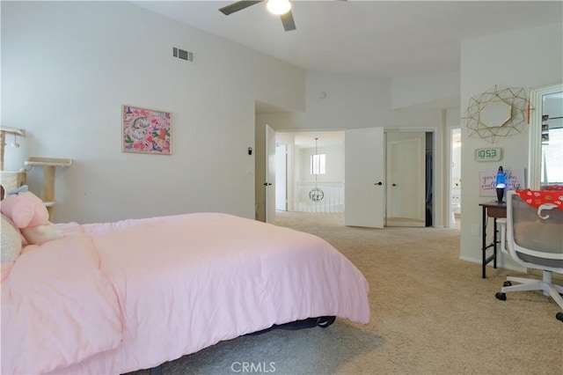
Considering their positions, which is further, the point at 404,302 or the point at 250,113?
the point at 250,113

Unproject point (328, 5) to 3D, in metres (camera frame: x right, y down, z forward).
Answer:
(0.48, -1.85, 2.90)

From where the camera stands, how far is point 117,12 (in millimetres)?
2984

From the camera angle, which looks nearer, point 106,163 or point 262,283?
point 262,283

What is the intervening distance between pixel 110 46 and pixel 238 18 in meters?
1.41

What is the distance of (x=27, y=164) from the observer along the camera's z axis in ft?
7.91

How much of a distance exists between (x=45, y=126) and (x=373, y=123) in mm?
4812

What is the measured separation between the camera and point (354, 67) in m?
4.69

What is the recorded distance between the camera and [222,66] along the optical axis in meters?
3.84

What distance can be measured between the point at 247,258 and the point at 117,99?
2672 mm

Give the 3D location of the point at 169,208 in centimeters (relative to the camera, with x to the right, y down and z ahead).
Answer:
(-134, 25, 338)

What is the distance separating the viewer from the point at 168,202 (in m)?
3.38

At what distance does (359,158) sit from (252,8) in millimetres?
3337

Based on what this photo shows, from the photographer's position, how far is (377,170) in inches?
209

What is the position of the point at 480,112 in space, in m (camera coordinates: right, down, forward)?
(2.21, -0.83, 3.14)

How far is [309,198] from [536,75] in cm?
681

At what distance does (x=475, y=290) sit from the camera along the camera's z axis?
2.34 m

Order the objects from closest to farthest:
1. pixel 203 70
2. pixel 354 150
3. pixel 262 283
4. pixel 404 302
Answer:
pixel 262 283
pixel 404 302
pixel 203 70
pixel 354 150

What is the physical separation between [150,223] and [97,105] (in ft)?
5.55

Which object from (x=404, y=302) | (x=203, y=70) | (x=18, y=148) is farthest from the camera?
(x=203, y=70)

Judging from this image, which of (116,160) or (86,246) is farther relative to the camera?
(116,160)

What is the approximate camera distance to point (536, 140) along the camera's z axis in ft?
9.36

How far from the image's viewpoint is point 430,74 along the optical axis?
15.6ft
